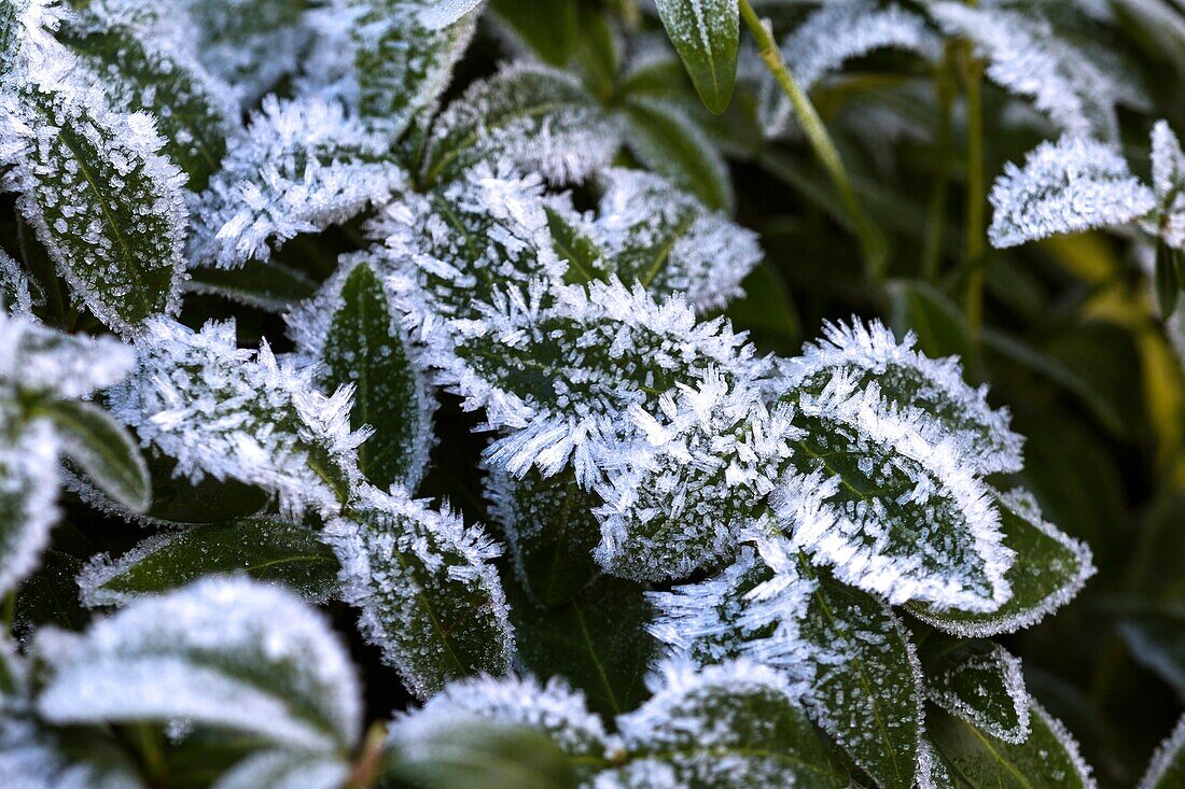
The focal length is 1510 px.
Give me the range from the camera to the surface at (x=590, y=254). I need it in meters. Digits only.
0.192
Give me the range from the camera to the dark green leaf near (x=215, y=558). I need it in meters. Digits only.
0.177
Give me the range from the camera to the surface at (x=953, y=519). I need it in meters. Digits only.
0.172
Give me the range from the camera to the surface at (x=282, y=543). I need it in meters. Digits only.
0.180
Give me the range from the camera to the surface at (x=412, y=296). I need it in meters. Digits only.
0.187
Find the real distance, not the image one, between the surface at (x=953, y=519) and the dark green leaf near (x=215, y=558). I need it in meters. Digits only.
0.086
